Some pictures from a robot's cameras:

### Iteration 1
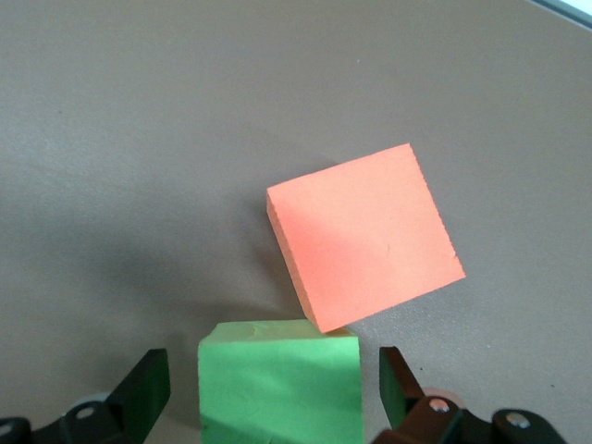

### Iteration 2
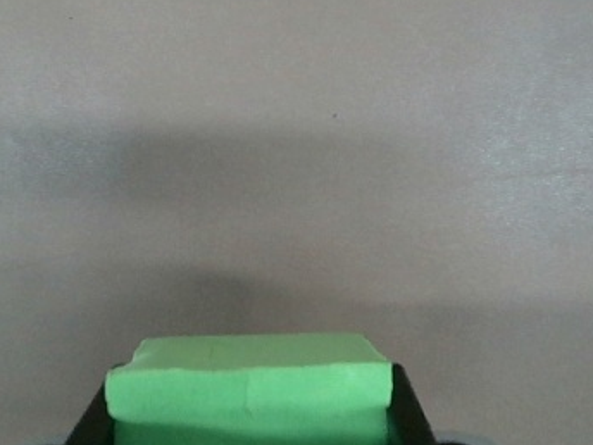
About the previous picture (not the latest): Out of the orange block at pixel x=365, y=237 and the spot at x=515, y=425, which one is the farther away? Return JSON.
{"result": "orange block at pixel x=365, y=237"}
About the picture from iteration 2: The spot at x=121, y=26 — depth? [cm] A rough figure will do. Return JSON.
{"result_cm": 27}
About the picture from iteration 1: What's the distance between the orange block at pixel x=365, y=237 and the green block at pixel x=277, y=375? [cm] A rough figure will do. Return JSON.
{"result_cm": 6}
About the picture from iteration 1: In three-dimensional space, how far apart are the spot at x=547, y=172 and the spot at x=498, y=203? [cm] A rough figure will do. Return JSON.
{"result_cm": 4}
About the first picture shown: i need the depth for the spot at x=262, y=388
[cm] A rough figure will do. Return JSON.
{"result_cm": 13}
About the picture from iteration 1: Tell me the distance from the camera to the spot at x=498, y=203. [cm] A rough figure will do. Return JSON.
{"result_cm": 21}
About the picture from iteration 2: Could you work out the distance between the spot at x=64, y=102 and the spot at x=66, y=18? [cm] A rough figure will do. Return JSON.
{"result_cm": 4}
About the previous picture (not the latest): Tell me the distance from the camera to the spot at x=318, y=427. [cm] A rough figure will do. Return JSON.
{"result_cm": 13}
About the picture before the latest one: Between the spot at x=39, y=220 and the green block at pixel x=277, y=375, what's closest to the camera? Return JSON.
{"result": "green block at pixel x=277, y=375"}
